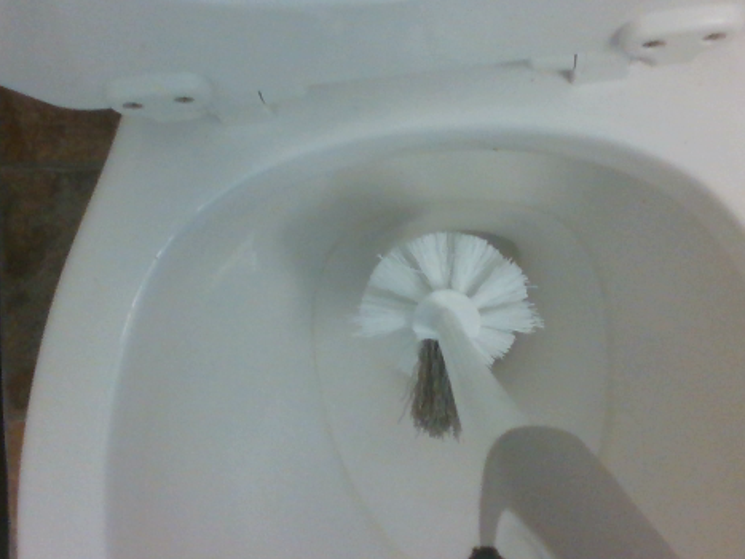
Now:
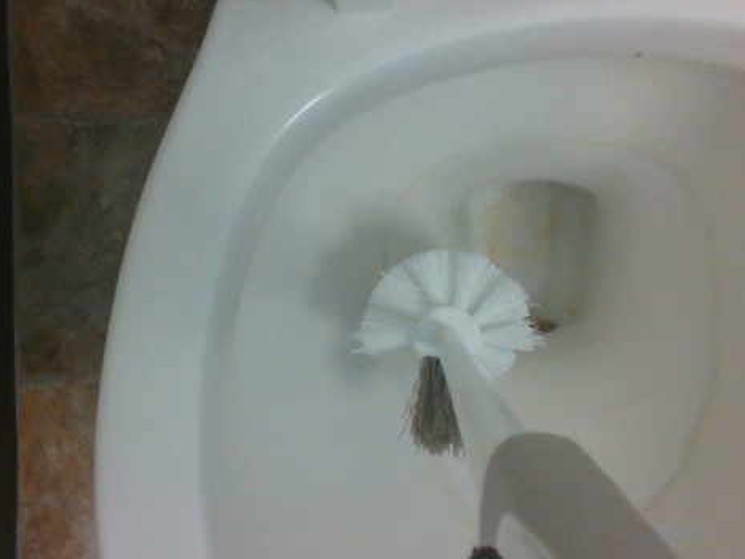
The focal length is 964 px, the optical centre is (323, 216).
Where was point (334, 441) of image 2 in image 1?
[259, 488]
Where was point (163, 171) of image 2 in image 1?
[74, 271]
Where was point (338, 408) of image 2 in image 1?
[264, 457]
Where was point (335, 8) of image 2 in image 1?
[223, 126]
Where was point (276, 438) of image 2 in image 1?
[200, 491]
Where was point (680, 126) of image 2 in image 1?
[570, 194]
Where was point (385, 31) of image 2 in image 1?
[266, 141]
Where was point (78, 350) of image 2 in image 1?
hidden
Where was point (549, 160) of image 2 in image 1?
[466, 218]
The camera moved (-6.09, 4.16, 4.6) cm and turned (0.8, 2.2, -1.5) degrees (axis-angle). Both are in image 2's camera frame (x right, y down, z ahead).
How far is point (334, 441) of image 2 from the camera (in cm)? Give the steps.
Same point in image 1: (259, 488)
Lens distortion: small
Corrected for the turn = (259, 488) rotated by (-0.8, -2.2, 1.5) degrees = (214, 501)
Disparity in x = 214 − 334 = -120 px
Pixels from centre = 214 − 323 = -109 px
Depth = (focal length × move right − pixels from centre × move ahead) / disparity = (964 × (-6.09) − (-109) × 4.6) / (-120) = (-5870.76 − (-501.4)) / (-120) = -5369.36 / (-120) = 44.7 cm
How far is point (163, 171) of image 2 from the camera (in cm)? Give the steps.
Same point in image 1: (74, 271)
Lens distortion: small
Corrected for the turn = (74, 271) rotated by (-0.8, -2.2, 1.5) degrees = (32, 278)
Disparity in x = 32 − 163 = -131 px
Pixels from centre = 32 − 323 = -291 px
Depth = (focal length × move right − pixels from centre × move ahead) / disparity = (964 × (-6.09) − (-291) × 4.6) / (-131) = (-5870.76 − (-1338.6)) / (-131) = -4532.16 / (-131) = 34.6 cm
